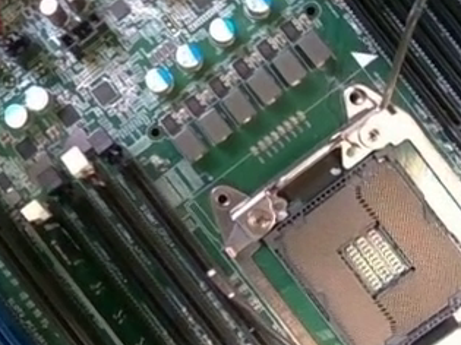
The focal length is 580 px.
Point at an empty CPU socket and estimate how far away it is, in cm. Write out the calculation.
Position in the image: (385, 265)
Edges: (325, 191), (430, 330)
Size in the image = √((430 − 325)² + (330 − 191)²) = 174 px
True size ≈ 5.9 cm
Distance = focal length × true size / size in the image = 580 × 5.9 / 174 = 19.7 cm
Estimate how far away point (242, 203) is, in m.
0.20
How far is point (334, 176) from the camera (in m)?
0.20
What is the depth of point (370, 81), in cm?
19.4
